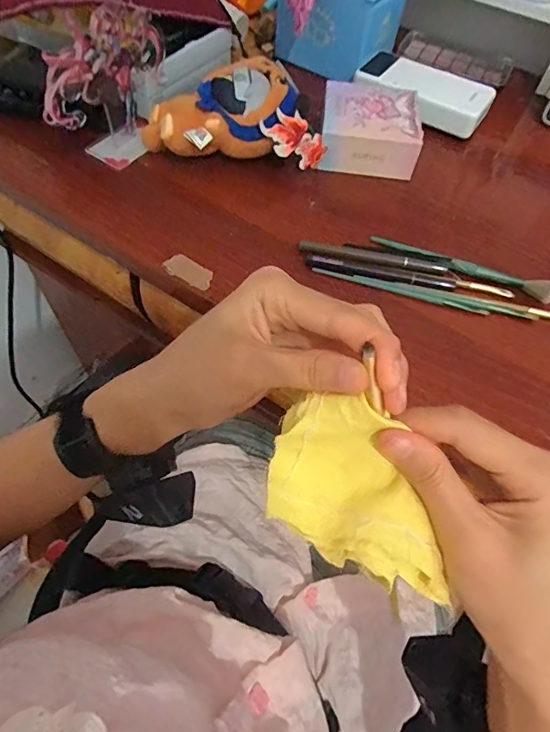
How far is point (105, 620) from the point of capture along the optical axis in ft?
1.089

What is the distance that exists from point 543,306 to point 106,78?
0.420 metres

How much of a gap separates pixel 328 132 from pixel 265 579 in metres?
0.407

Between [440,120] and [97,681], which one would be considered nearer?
[97,681]

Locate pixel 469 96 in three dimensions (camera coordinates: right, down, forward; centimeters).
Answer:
(20.4, -28.2, 48.3)

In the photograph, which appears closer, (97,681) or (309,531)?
(309,531)

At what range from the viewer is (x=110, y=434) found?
26.0 cm

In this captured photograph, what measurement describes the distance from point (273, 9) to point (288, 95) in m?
0.221

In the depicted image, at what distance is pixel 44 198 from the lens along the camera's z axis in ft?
1.431

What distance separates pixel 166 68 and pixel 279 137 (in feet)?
0.475

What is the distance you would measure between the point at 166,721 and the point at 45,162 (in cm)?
45.5

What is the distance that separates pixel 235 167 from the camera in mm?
459

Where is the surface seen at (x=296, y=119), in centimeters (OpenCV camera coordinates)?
(2.0, -22.2, 41.5)

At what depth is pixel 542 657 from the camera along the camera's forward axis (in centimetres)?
17.9

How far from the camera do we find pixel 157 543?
0.418 meters

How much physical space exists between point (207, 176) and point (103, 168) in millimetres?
100

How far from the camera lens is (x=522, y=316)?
376mm

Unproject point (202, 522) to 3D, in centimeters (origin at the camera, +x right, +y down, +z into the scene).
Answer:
(-6.5, 14.2, 41.3)

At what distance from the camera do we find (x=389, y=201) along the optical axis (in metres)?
0.488

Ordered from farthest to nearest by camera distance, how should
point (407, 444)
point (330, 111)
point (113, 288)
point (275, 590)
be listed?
point (113, 288)
point (330, 111)
point (275, 590)
point (407, 444)

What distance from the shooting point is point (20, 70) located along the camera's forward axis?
0.452 metres

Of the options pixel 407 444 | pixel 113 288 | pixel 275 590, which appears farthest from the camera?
pixel 113 288

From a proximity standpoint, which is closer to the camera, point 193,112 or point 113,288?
point 193,112
